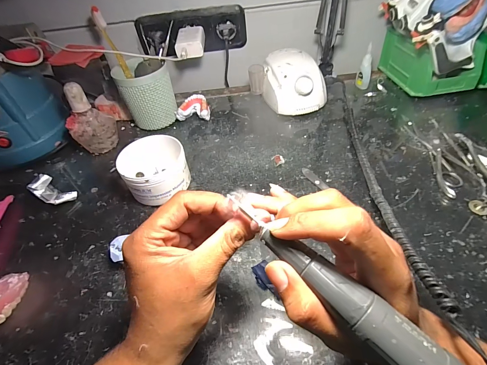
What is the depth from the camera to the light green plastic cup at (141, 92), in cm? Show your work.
Edges: (132, 58), (165, 127)
Physical size across the view ≈ 14.6 cm
Apparent size = √((165 − 132)² + (127 − 58)²) = 76 px
Focal length ≈ 270 px
Depth = focal length × physical size / apparent size = 270 × 14.6 / 76 = 51.9 cm
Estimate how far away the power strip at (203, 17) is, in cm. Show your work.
Edges: (138, 36), (246, 24)
Physical size across the view ≈ 22.1 cm
Apparent size = √((246 − 138)² + (36 − 24)²) = 109 px
Depth = focal length × physical size / apparent size = 270 × 22.1 / 109 = 54.7 cm
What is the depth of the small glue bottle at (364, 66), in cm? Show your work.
Edges: (370, 42), (360, 89)
Physical size across the view ≈ 9.7 cm
Apparent size = √((370 − 360)² + (89 − 42)²) = 48 px
Depth = focal length × physical size / apparent size = 270 × 9.7 / 48 = 54.6 cm
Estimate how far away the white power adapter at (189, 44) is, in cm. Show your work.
Edges: (189, 26), (189, 58)
Physical size across the view ≈ 6.4 cm
Apparent size = 58 − 26 = 32 px
Depth = focal length × physical size / apparent size = 270 × 6.4 / 32 = 54.0 cm
